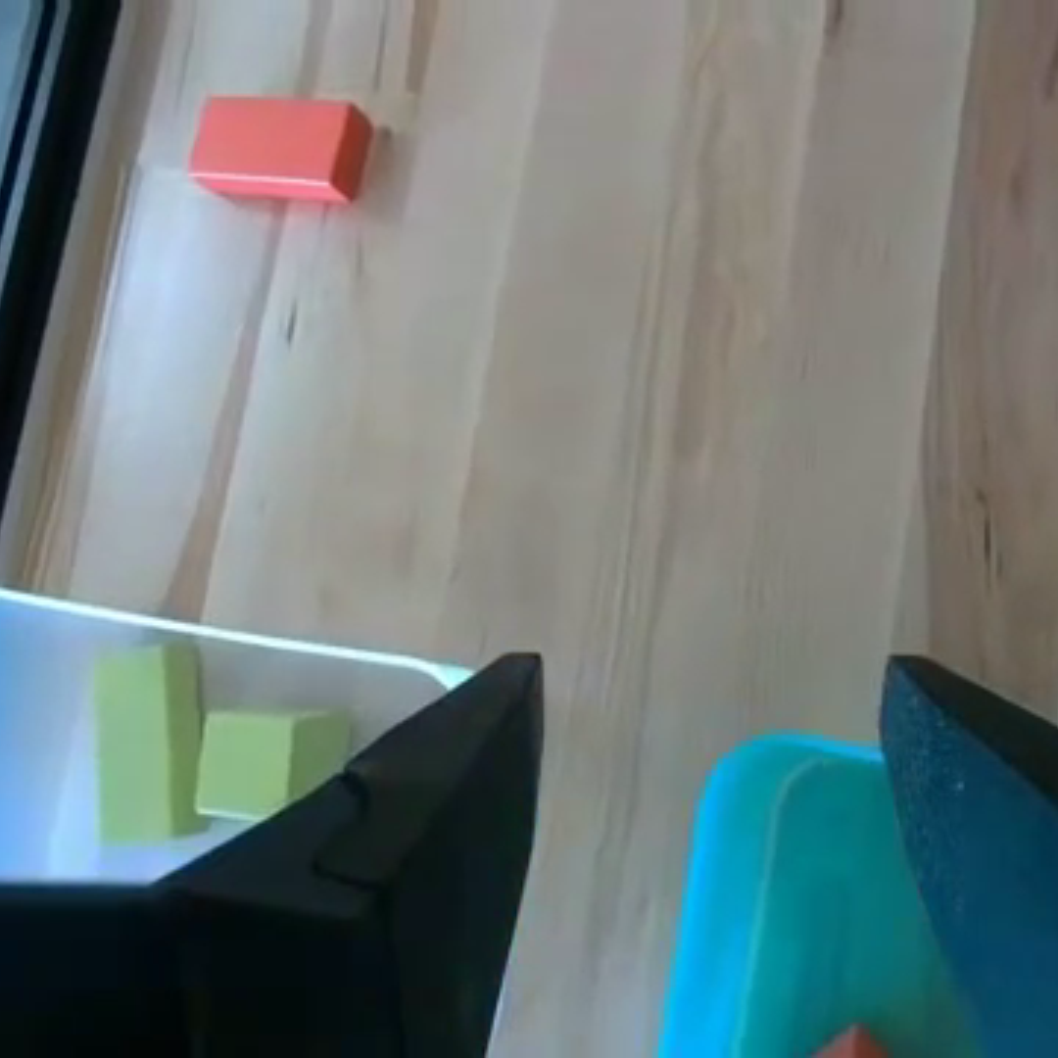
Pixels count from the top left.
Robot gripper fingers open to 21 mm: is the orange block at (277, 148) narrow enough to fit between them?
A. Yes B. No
B. No
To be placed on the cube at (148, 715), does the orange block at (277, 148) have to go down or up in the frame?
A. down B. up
A. down
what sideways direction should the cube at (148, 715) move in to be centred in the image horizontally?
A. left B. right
B. right
